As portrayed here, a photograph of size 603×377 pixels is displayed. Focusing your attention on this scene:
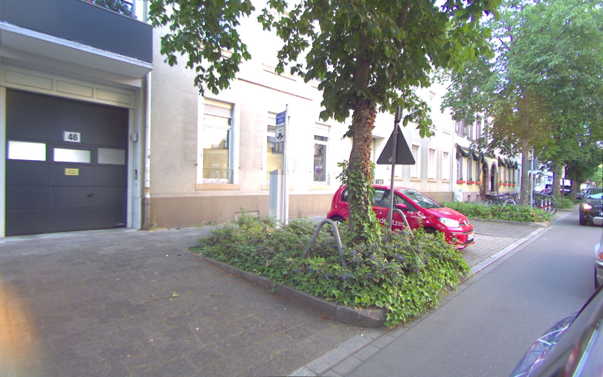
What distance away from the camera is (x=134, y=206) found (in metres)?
8.21

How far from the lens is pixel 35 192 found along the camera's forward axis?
697 centimetres

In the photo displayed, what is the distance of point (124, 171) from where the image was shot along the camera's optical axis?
323 inches

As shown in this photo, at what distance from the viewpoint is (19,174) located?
265 inches

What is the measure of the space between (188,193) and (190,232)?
1.45 metres

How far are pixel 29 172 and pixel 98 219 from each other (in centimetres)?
170

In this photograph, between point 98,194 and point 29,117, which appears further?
point 98,194

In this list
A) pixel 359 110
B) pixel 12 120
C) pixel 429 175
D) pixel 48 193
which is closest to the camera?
pixel 359 110

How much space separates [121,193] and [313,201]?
6727 mm

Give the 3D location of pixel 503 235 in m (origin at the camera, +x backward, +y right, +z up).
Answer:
(-9.53, 6.30, -1.49)

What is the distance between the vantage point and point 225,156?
978cm

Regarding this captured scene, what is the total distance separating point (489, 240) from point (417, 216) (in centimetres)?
308

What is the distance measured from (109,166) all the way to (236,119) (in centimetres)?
376

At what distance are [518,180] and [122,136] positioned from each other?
44034mm

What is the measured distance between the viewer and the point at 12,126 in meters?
6.65

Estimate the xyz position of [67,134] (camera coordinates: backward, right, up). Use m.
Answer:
(-7.35, -5.41, 1.14)

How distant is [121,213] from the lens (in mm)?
8173

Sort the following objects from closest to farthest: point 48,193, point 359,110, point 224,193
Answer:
point 359,110 < point 48,193 < point 224,193

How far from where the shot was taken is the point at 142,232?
24.6 feet

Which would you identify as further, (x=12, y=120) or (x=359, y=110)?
(x=12, y=120)

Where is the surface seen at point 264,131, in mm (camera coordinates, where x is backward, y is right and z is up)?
(-10697, -1122, 1761)

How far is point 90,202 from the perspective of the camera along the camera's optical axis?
7646mm

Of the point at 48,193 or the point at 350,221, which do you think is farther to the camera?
the point at 48,193
